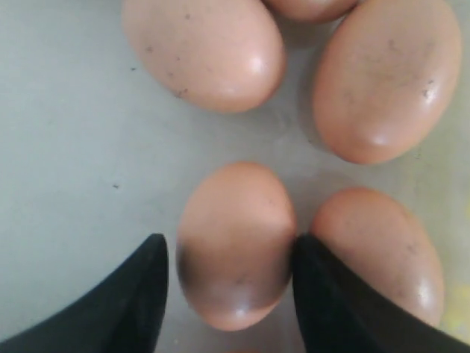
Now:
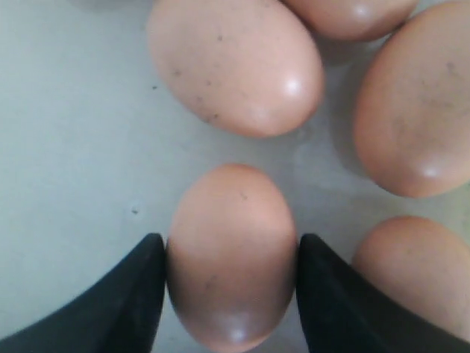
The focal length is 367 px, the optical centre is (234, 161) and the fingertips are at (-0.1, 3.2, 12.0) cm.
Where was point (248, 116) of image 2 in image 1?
[215, 91]
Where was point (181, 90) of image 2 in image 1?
[154, 67]
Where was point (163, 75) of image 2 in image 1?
[138, 53]
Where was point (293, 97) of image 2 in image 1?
[257, 73]
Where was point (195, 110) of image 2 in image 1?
[168, 86]
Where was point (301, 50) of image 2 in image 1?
[262, 29]
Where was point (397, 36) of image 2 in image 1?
[349, 18]
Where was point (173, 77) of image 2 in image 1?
[146, 54]
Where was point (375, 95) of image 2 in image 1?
[330, 71]
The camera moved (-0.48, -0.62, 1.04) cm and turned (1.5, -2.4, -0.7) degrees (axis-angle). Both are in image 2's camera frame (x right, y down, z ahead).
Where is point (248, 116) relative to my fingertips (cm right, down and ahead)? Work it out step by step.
In image 1: (215, 91)
Lens distortion: small
Without the rotation = (215, 91) rotated by (-1.5, 2.4, 0.7) degrees = (231, 101)
Disparity in x = 231 - 248 = -17 px
Pixels from centre = 231 - 234 = -3 px
Depth = (focal length * move right - pixels from centre * move ahead) / disparity = (367 * (-0.48) - (-3) * 1.04) / (-17) = (-176.16 - (-3.12)) / (-17) = -173.04 / (-17) = 10.2 cm
Right of the camera = (x - centre x) * depth / focal length = (248 - 234) * 10.2 / 367 = 0.4 cm
Down from the camera = (y - centre y) * depth / focal length = (116 - 161) * 10.2 / 367 = -1.3 cm
From the fingertips = (right, down, depth) - fingertips = (0.4, -1.3, 10.2) - (-0.1, 3.2, 12.0) = (0.5, -4.5, -1.8) cm
Would the fingertips close on that exact spot? no
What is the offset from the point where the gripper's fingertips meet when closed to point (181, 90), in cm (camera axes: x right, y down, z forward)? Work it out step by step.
In image 1: (154, 67)
Lens distortion: small
Without the rotation = (154, 67) rotated by (-1.5, 2.4, 0.7) degrees = (171, 77)
Disparity in y = 77 - 90 = -13 px
Pixels from centre = 77 - 161 = -84 px
Depth = (focal length * move down - pixels from centre * move ahead) / disparity = (367 * (-0.62) - (-84) * 1.04) / (-13) = (-227.54 - (-87.36)) / (-13) = -140.18 / (-13) = 10.8 cm
Right of the camera = (x - centre x) * depth / focal length = (181 - 234) * 10.8 / 367 = -1.6 cm
Down from the camera = (y - centre y) * depth / focal length = (90 - 161) * 10.8 / 367 = -2.1 cm
From the fingertips = (right, down, depth) - fingertips = (-1.6, -2.1, 10.8) - (-0.1, 3.2, 12.0) = (-1.5, -5.3, -1.2) cm
Would the fingertips close on that exact spot? no
